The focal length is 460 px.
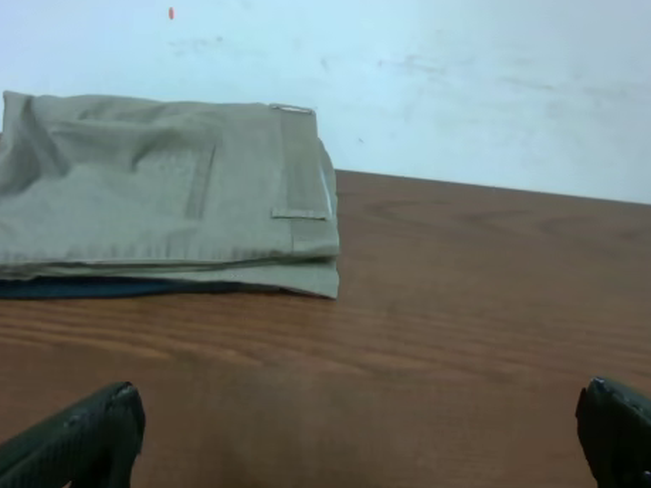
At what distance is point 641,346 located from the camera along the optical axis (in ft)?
1.186

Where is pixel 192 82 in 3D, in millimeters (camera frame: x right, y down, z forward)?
(-156, -189, 552)

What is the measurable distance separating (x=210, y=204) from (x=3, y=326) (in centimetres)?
16.5

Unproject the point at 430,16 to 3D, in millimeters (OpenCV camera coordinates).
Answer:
(116, -251, 496)

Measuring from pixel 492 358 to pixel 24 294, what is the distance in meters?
0.352

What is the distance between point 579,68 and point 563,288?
10.79 inches

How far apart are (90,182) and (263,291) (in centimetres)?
15.8

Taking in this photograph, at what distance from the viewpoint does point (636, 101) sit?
0.530 meters

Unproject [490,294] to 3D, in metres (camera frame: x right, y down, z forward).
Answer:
(0.150, 0.046, 0.408)

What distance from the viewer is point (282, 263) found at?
37.4 centimetres

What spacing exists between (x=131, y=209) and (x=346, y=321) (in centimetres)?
18.5

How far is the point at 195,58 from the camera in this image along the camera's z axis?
0.537m

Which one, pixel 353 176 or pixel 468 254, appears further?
pixel 353 176

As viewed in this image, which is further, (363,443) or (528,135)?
(528,135)

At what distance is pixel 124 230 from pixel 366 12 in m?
0.347

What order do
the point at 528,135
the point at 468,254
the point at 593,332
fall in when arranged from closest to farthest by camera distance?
the point at 593,332
the point at 468,254
the point at 528,135

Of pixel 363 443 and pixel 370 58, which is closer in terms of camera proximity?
pixel 363 443

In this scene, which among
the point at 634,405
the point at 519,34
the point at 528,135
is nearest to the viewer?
the point at 634,405

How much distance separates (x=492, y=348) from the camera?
0.350m

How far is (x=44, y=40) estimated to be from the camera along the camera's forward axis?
538mm

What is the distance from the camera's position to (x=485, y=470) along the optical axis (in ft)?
0.865

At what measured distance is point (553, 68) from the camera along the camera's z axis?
516mm

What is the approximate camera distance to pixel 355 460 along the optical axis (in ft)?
0.868
